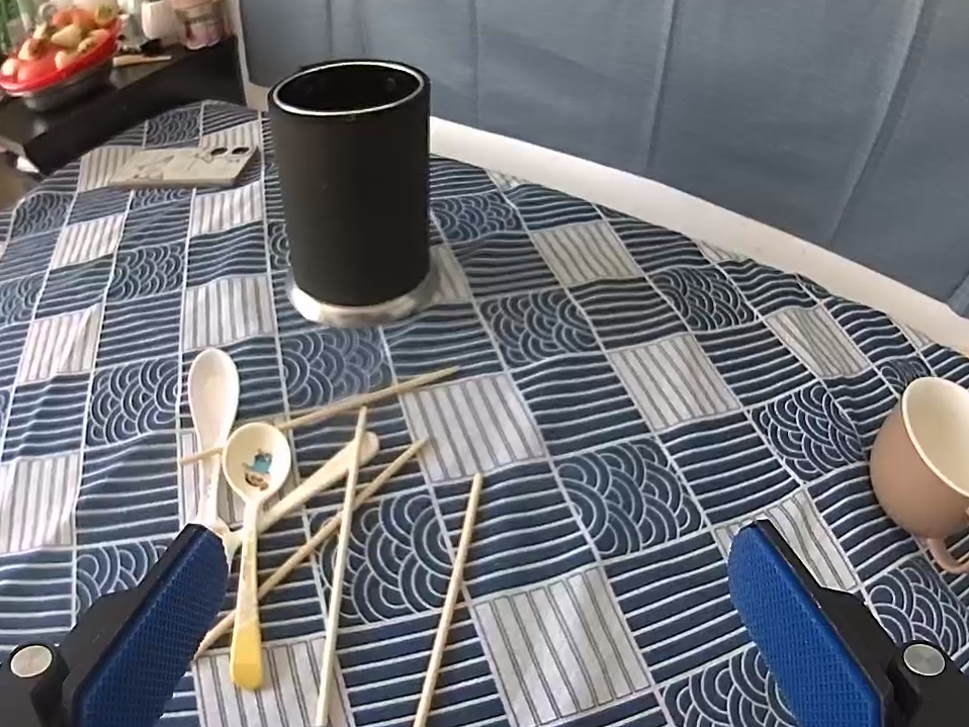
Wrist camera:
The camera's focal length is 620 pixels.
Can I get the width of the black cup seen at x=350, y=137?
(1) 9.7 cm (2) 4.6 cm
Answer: 1
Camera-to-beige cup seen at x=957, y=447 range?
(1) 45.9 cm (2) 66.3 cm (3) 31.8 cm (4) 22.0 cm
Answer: 3
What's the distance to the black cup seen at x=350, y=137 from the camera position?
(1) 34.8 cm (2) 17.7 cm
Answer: 1
